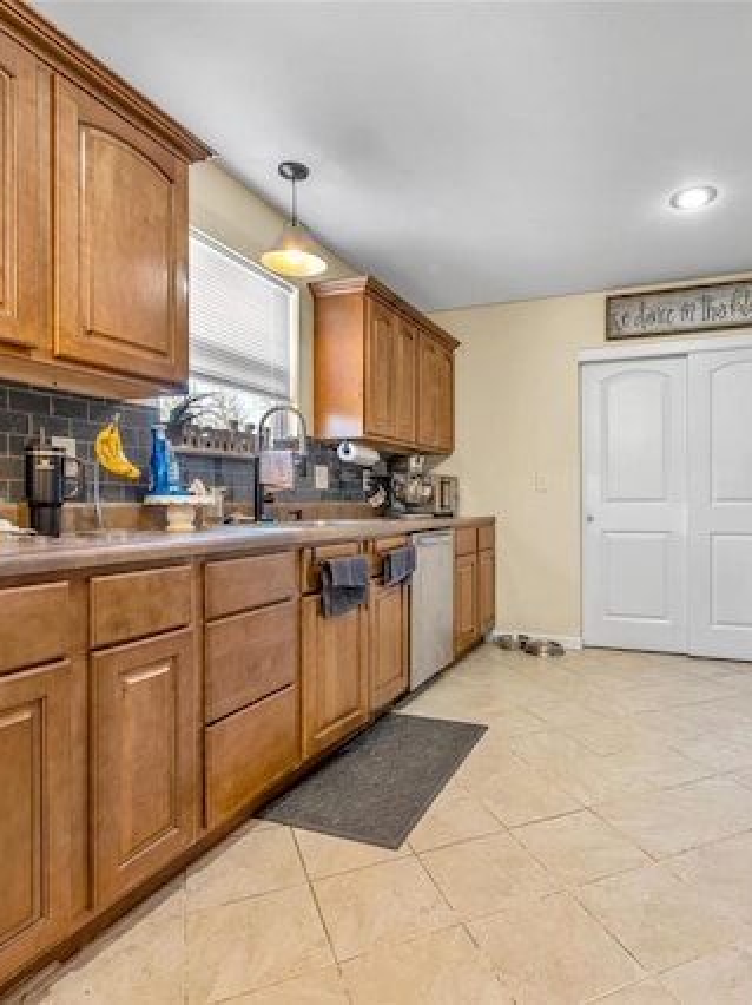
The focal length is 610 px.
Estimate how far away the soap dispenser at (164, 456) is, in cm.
221.7
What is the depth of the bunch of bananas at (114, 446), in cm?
193.9
